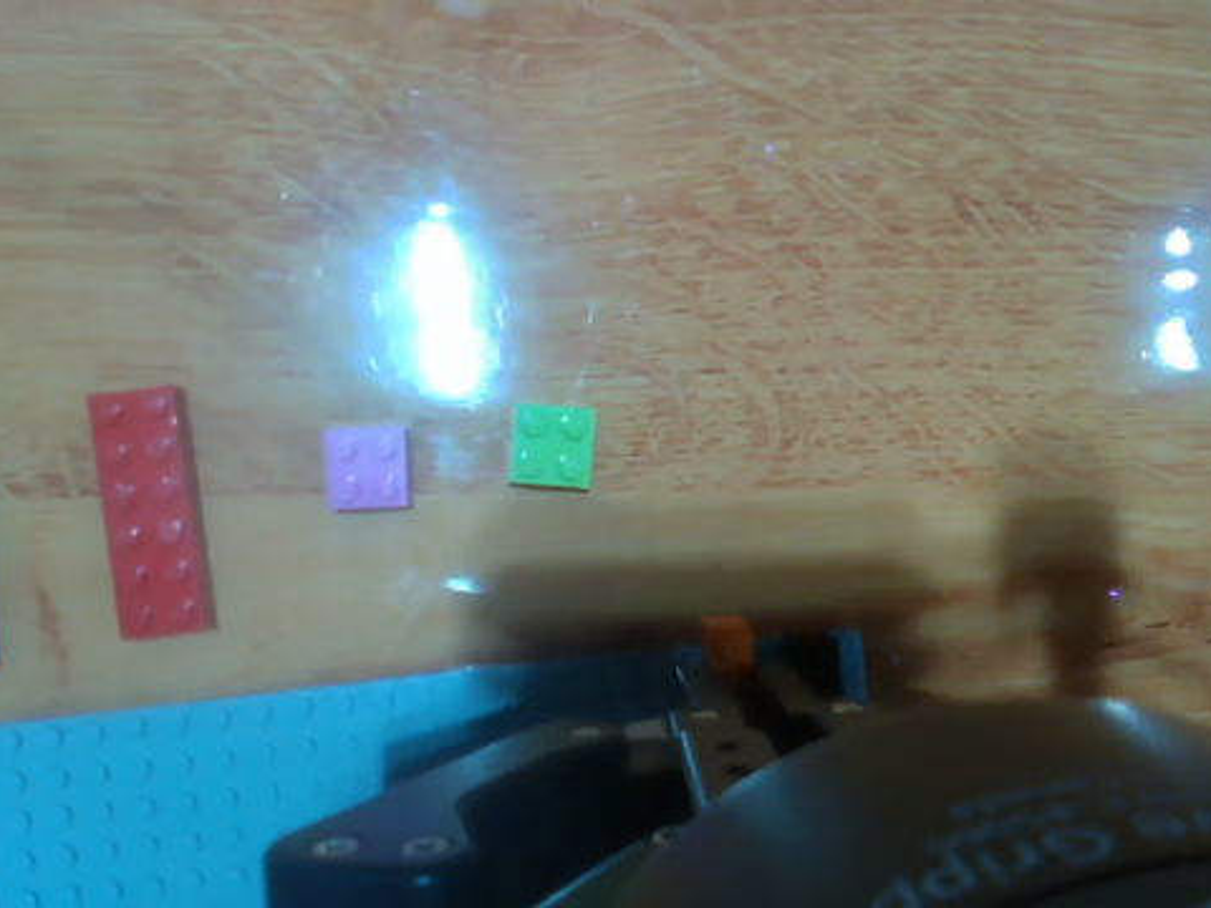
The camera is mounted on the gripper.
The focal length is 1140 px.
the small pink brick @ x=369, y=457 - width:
1.6 centimeters
